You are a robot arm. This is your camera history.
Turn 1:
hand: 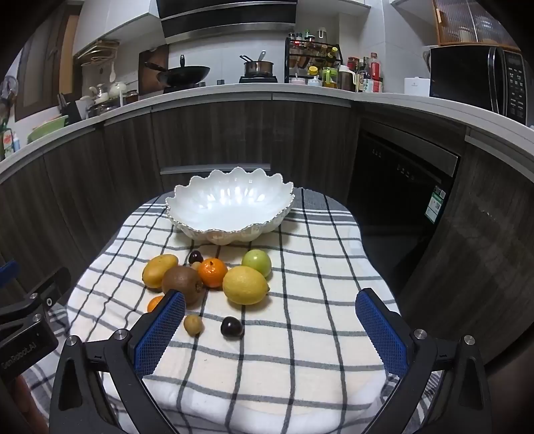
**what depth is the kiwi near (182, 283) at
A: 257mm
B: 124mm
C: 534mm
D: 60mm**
A

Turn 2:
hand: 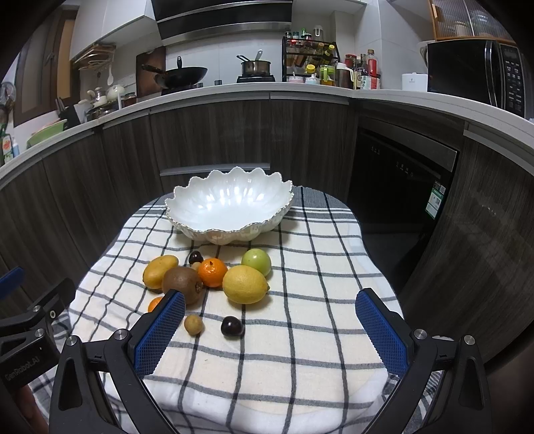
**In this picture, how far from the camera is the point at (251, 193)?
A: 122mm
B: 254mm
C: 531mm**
C

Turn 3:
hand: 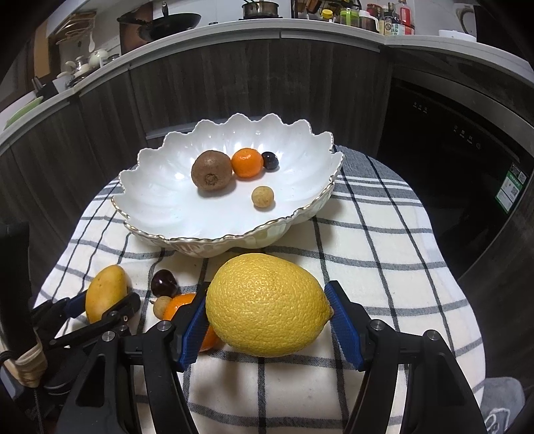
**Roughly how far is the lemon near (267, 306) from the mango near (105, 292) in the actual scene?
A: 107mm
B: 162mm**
B

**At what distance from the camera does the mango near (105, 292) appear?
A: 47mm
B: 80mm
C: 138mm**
C

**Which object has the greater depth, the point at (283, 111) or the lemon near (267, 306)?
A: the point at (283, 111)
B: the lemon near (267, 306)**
A

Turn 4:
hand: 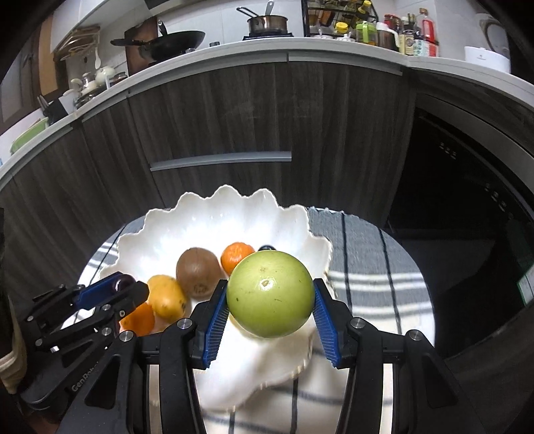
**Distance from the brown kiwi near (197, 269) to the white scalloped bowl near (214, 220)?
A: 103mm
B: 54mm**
A

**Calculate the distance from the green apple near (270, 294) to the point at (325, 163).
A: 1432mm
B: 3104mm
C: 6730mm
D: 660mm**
D

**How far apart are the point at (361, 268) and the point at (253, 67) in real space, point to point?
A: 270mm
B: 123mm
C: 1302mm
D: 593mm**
D

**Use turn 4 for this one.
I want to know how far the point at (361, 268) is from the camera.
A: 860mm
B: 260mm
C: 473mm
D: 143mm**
B

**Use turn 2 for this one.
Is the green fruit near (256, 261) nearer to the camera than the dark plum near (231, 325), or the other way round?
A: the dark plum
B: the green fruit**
A

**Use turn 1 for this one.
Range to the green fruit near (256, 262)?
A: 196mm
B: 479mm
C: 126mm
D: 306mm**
D

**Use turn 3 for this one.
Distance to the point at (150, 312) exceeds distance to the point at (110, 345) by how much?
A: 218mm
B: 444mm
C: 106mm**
C

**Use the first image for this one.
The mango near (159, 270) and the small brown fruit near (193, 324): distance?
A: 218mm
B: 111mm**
B

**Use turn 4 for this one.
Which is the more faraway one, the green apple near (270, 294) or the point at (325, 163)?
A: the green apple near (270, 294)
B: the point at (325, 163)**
B

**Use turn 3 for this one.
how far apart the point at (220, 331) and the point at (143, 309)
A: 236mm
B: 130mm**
B

